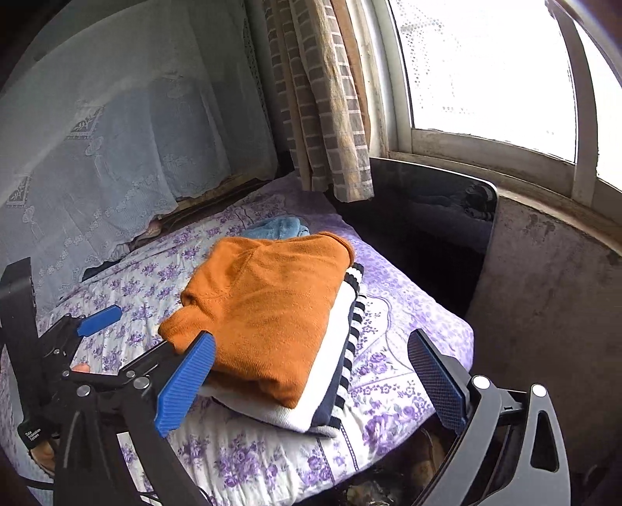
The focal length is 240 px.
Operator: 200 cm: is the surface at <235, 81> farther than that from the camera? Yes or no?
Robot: no
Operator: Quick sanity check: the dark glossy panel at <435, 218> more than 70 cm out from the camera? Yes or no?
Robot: no
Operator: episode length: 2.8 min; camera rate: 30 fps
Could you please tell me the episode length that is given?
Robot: The episode length is given as 2.8 min.
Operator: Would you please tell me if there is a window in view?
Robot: Yes, there is a window in view.
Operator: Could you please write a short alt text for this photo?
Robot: A stack of folded clothes topped with an orange garment rests on a purple floral bedsheet, with black gripper jaws in the foreground.
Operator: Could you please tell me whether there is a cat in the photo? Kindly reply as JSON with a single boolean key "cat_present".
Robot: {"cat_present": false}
